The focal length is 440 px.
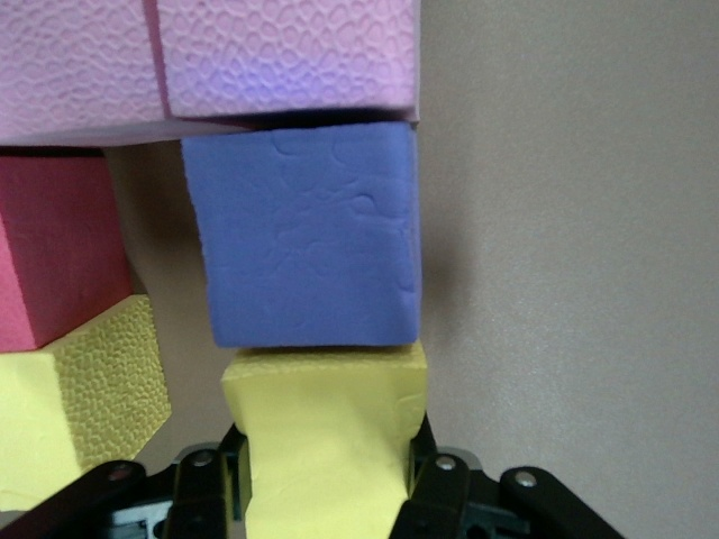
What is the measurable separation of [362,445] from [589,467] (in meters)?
0.115

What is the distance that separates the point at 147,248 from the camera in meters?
0.184

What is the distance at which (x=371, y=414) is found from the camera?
0.127 meters

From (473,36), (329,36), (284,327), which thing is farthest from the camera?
(473,36)

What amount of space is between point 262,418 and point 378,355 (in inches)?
1.52

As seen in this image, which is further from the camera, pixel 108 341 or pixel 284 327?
pixel 108 341

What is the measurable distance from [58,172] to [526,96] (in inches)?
6.46

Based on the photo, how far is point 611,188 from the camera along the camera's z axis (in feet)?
0.507

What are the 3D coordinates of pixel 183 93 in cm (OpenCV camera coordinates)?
(-4.3, -4.4, 10.5)

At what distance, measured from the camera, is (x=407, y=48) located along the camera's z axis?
0.096 meters

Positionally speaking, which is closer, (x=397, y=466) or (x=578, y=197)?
(x=397, y=466)

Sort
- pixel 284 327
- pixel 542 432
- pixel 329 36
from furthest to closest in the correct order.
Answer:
pixel 542 432 > pixel 284 327 > pixel 329 36

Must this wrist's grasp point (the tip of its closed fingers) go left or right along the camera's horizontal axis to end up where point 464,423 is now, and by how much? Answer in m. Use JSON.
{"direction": "right", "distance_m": 0.054}

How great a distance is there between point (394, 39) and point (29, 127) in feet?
0.315

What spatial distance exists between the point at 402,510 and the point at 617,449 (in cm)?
13.6

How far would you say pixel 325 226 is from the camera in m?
0.112

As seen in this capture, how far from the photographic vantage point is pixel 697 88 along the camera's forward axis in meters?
0.143

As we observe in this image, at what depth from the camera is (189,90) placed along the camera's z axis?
0.342ft

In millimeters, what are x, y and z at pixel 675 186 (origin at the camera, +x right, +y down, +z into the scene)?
(110, -31, 152)

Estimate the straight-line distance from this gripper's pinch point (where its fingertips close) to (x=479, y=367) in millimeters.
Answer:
64

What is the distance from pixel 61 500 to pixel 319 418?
0.063 meters

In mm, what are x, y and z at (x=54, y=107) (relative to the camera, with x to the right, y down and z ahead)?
(-79, -43, 110)

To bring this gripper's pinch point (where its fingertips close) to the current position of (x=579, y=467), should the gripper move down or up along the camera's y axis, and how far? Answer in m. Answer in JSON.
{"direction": "down", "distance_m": 0.020}

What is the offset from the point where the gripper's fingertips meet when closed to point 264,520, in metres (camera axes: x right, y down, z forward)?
(-0.021, 0.015, -0.029)

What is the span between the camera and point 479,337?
17.5cm

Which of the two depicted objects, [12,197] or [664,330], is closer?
[12,197]

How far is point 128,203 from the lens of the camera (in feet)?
0.588
